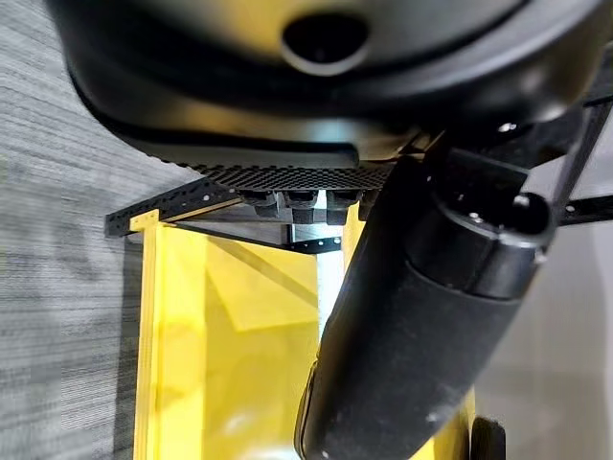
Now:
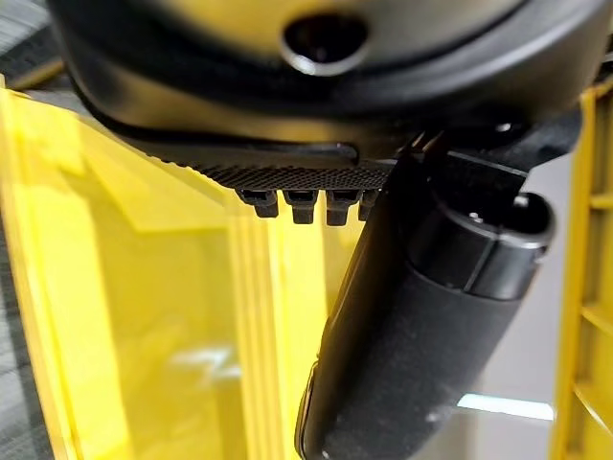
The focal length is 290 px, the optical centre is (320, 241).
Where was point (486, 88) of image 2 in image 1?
on the gripper
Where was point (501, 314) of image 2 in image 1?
on the gripper
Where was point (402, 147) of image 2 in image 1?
on the gripper
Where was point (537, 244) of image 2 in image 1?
on the gripper
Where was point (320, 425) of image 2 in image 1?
on the gripper
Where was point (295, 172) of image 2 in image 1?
on the gripper
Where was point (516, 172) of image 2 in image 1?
on the gripper
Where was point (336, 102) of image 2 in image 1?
on the gripper
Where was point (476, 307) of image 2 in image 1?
on the gripper
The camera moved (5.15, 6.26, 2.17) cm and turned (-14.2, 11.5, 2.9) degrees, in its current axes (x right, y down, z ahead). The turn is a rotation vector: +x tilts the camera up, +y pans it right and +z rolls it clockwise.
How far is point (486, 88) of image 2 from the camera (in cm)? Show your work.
Same point in image 1: it moves with the camera, so can't triangulate
Depth by eye ≈ 5.1 cm
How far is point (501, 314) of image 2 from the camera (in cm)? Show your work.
Same point in image 1: it moves with the camera, so can't triangulate
Depth by eye ≈ 6.9 cm
